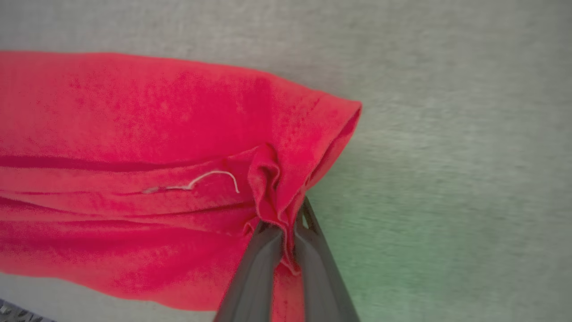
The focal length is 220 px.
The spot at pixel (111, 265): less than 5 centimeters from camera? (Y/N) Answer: N
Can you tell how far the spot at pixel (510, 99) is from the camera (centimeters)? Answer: about 9 centimeters
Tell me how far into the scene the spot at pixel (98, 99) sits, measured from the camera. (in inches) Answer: about 4 inches
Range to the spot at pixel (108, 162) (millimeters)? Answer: about 106 millimeters
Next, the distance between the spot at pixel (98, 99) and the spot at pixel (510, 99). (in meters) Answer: about 0.18 meters
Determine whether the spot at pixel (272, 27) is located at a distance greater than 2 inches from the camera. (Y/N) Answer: Y
